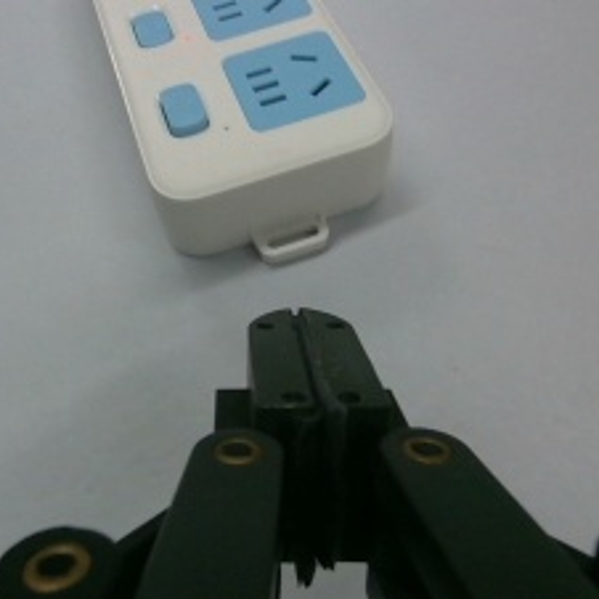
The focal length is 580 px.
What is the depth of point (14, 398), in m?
0.162
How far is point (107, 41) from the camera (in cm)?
18.9
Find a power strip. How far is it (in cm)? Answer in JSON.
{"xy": [255, 102], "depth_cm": 16.6}
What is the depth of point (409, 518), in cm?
6.4
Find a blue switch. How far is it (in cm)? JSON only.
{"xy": [181, 99], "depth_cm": 16.8}
